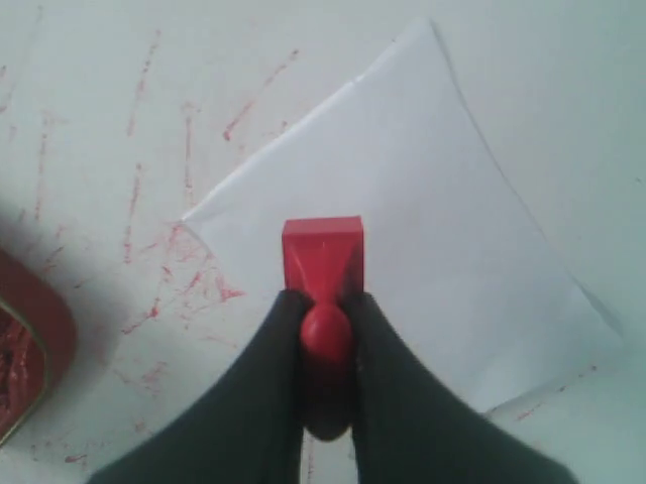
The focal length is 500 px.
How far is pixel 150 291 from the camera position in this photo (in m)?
0.19

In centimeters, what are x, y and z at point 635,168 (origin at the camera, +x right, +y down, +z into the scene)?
(10.6, -1.7, 17.0)

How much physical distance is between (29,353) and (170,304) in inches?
2.22

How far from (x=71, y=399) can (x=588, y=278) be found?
0.663 feet

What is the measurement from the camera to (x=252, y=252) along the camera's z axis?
0.587ft

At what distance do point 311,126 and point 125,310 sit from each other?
0.10 metres

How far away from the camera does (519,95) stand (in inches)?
6.50

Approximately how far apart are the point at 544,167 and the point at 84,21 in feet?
0.53

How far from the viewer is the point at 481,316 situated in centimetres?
18.1

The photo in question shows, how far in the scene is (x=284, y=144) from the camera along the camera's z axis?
17.0 centimetres

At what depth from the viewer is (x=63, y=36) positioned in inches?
6.66

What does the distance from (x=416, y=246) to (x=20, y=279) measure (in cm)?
14.5

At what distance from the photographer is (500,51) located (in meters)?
0.16

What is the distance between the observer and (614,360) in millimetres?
186

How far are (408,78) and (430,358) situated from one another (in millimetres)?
102

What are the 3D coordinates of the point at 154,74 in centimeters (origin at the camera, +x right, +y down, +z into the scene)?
(-5.7, -5.0, 17.0)

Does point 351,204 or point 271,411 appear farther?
point 351,204

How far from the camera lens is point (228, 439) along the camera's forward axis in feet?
0.22

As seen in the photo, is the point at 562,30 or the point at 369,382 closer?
the point at 369,382

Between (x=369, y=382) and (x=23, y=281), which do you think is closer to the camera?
(x=369, y=382)

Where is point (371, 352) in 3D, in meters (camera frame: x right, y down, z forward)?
(0.009, 0.024, 0.090)
